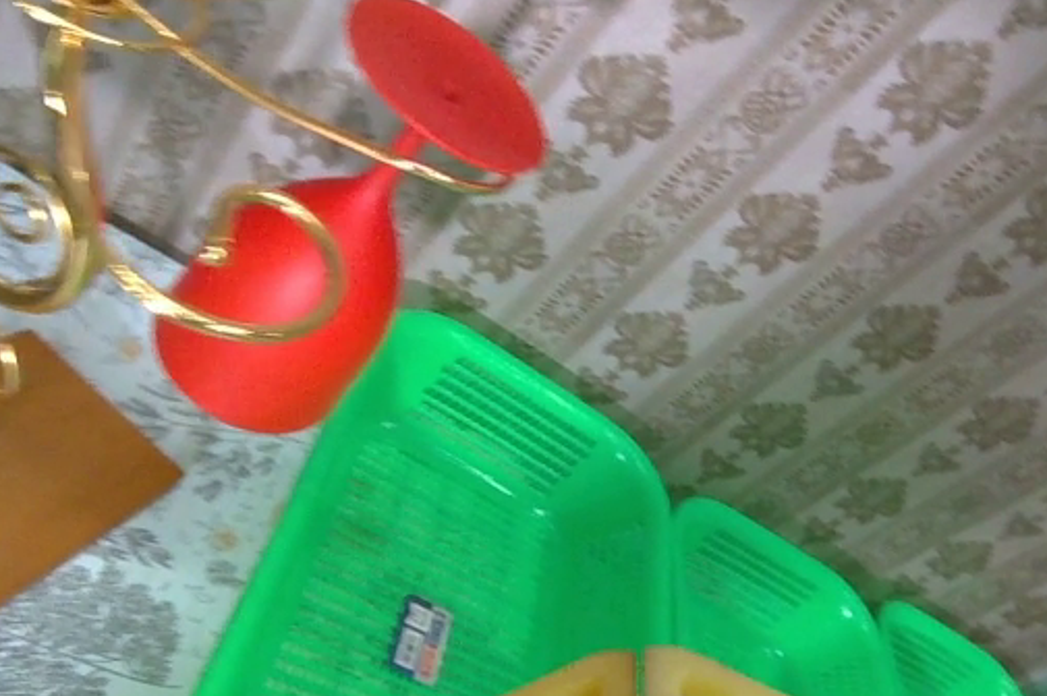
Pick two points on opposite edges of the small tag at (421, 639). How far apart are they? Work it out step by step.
Real size ≈ 5.1 cm
Edges: (413, 677), (430, 603)
Size in the image = √((430 - 413)² + (677 - 603)²) = 76 px
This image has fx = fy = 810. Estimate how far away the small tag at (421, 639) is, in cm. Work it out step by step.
Depth = focal length × real size / size in the image = 810 × 5.1 / 76 = 54.4 cm
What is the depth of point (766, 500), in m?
0.763
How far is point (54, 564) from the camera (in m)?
0.406
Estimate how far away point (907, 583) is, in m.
0.849
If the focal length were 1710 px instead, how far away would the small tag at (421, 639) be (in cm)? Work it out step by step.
Depth = focal length × real size / size in the image = 1710 × 5.1 / 76 = 114.8 cm
